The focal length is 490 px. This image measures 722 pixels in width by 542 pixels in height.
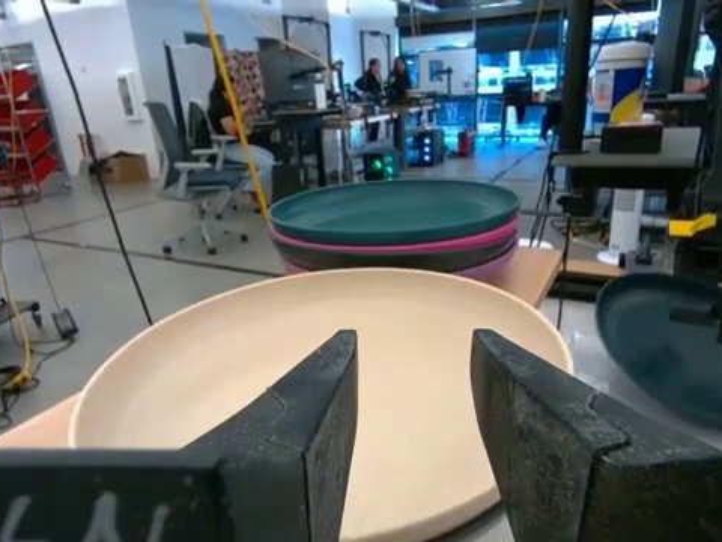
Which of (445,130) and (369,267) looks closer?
(369,267)

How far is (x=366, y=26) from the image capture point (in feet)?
18.08

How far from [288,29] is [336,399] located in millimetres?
5790

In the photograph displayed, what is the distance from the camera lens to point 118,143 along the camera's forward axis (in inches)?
234.39

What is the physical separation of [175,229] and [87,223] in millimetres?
1041

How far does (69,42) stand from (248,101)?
8.681ft

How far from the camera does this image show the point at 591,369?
50.9 cm

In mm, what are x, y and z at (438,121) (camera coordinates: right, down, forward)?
(895, -1728, 5616)

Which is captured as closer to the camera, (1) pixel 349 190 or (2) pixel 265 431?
(2) pixel 265 431

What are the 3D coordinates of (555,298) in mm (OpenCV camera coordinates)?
(276, 40, 682)

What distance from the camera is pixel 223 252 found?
377.5 cm

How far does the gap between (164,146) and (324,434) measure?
3.90 meters

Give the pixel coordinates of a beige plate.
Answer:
(406, 377)

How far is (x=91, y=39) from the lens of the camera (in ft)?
18.28

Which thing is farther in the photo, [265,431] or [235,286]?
[235,286]

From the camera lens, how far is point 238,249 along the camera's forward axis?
379.7 cm

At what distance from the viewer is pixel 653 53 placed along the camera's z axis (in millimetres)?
1012

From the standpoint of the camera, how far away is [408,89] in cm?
544.7
